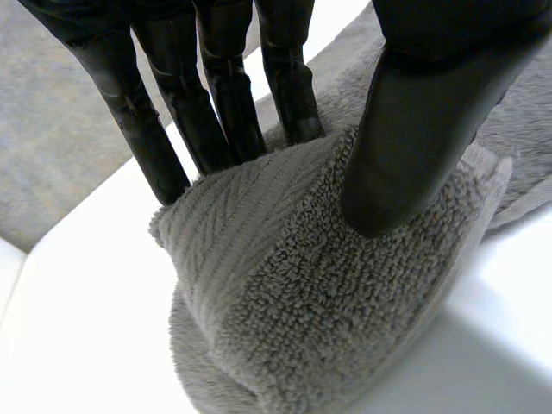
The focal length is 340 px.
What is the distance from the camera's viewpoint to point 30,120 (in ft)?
1.821

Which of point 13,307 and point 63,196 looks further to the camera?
point 63,196

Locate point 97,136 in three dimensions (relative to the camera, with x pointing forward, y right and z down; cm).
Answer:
(60.8, -32.3, -13.2)

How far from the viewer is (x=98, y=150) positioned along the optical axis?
2.022ft

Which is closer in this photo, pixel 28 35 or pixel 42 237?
pixel 28 35

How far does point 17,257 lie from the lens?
57.5cm

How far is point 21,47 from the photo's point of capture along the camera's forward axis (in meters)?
0.521

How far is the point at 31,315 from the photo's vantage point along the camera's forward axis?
0.407m

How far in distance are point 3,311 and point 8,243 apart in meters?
0.182

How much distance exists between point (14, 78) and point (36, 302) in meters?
0.357

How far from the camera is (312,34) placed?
19.98 inches

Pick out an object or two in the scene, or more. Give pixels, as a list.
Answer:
- towel [328,302]

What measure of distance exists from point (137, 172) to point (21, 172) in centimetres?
20.4

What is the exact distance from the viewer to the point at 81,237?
0.493 meters

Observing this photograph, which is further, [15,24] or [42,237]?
[42,237]

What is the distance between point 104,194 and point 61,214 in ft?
0.394

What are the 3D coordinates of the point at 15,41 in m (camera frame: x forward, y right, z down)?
(0.515, -0.401, -0.258)

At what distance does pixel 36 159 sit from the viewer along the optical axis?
57.6 centimetres
